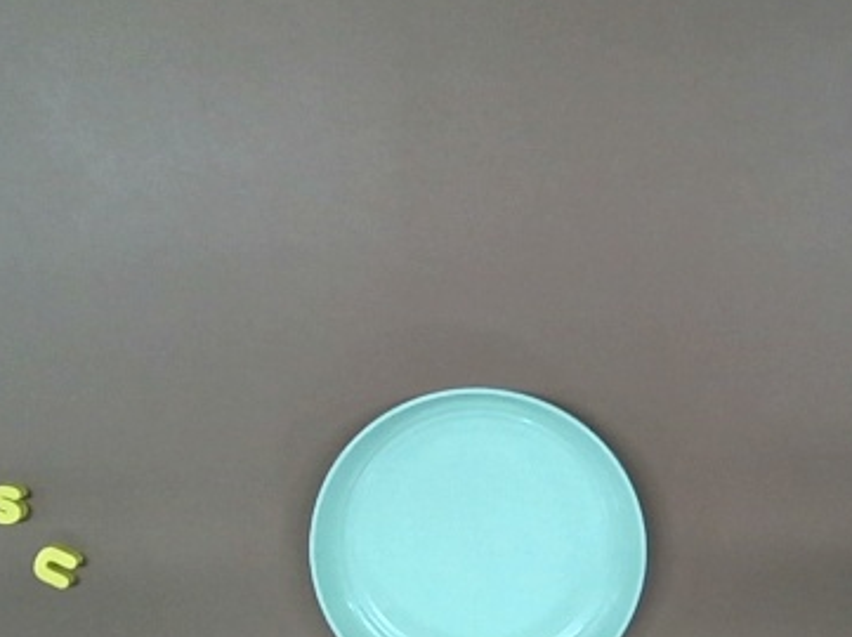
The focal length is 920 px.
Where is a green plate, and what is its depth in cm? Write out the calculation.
Pixel: (480, 548)
Endpoints: (310, 549), (647, 549)
Size in pixels = 647 - 310 = 337 px
Actual size ≈ 20.0 cm
Depth = focal length · actual size / size in pixels = 920 · 20.0 / 337 = 54.6 cm
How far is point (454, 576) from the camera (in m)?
0.562
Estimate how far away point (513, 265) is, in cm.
54.0
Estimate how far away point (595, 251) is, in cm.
53.8
